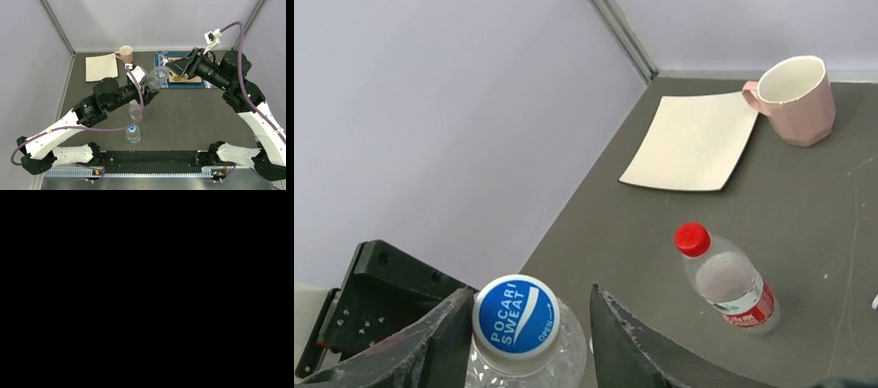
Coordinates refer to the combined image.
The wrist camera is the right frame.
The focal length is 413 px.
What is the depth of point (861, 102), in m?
0.59
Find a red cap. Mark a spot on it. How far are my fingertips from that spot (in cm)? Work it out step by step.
Where the fingertips would meet: at (531, 295), depth: about 14.9 cm
Red cap: at (691, 237), depth: about 39.3 cm
Forward = object depth - fingertip depth = 39.3 - 14.9 = 24.4 cm
Right of the fingertips: about 14.7 cm
Down from the fingertips: about -2.2 cm
Straight-line distance = sqrt(forward^2 + right^2 + down^2) = sqrt(24.4^2 + 14.7^2 + (-2.2)^2) = 28.6 cm
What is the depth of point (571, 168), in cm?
94.7
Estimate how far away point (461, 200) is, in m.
0.83
